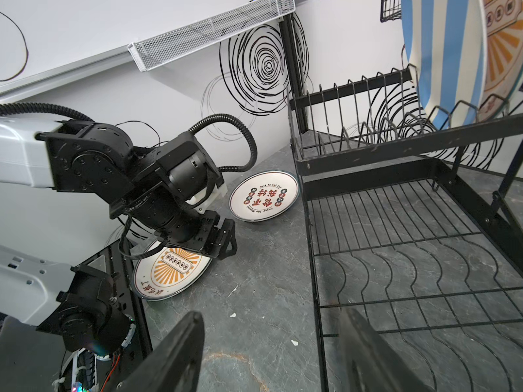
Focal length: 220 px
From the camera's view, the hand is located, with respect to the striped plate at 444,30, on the left.
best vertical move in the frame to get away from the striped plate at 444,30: down
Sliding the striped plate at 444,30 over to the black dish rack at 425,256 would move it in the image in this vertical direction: down.
